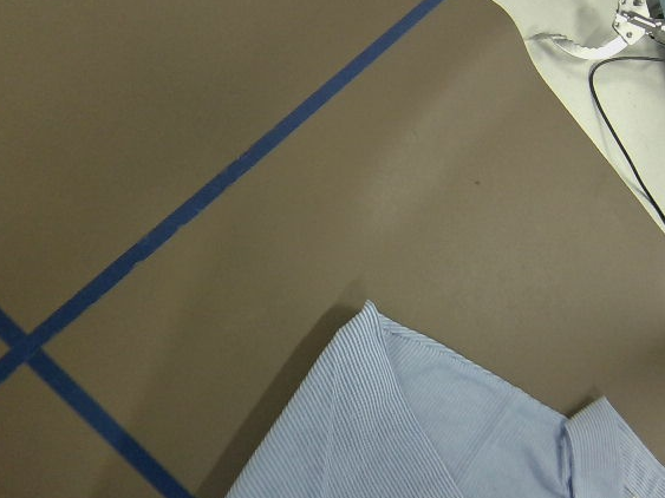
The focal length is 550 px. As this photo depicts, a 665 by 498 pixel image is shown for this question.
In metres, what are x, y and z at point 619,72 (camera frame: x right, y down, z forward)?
(0.330, -0.203, 0.640)

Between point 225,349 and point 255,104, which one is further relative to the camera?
point 255,104

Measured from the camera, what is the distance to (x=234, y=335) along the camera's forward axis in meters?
0.318

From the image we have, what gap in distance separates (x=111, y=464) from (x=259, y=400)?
8.4cm

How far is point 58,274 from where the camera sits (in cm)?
28.9

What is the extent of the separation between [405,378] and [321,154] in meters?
0.156

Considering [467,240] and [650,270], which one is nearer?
[467,240]

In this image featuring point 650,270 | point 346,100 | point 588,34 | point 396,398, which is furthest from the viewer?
point 588,34

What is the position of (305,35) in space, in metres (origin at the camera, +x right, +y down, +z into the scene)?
(-0.018, -0.143, 0.372)

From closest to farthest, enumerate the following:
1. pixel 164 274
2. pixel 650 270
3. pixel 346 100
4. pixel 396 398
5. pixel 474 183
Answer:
1. pixel 164 274
2. pixel 396 398
3. pixel 346 100
4. pixel 474 183
5. pixel 650 270

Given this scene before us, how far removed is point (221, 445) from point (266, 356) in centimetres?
5.5

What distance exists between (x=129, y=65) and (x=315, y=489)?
271 mm

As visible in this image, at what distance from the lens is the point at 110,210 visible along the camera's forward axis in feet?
1.001

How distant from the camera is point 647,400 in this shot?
433 mm

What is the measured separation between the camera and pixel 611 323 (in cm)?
43.2

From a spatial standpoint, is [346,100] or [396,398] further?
[346,100]

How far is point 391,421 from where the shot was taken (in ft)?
1.131

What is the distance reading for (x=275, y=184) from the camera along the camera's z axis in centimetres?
34.5

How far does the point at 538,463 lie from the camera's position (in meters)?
0.384

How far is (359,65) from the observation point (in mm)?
385

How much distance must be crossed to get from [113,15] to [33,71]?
58 mm

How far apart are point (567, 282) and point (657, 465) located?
0.161 metres

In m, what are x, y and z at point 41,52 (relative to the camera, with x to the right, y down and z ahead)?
(-0.162, -0.110, 0.307)
